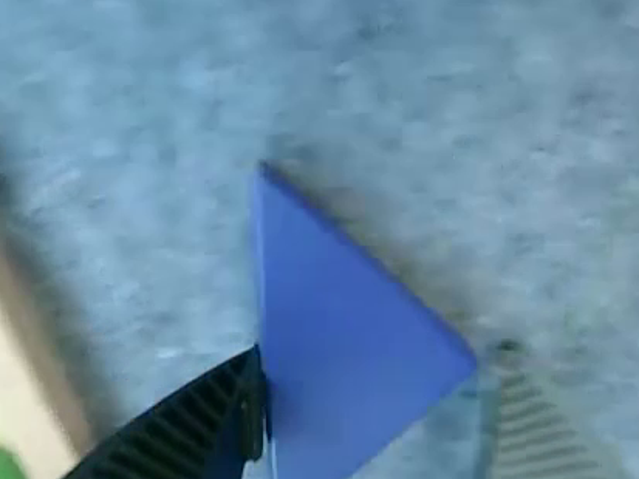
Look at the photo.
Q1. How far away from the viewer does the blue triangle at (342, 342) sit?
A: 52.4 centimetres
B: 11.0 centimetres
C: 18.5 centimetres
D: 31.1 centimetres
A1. B: 11.0 centimetres

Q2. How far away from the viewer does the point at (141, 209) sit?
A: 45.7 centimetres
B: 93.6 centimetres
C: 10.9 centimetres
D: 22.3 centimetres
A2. C: 10.9 centimetres

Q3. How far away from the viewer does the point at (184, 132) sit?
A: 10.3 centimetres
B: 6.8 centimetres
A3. A: 10.3 centimetres

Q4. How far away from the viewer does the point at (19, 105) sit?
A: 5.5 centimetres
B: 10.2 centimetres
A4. B: 10.2 centimetres

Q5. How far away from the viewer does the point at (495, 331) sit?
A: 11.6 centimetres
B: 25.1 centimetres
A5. A: 11.6 centimetres

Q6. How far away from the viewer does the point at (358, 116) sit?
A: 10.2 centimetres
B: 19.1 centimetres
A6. A: 10.2 centimetres

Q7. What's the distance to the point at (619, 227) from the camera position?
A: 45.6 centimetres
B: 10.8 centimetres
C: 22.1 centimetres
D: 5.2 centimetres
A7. B: 10.8 centimetres

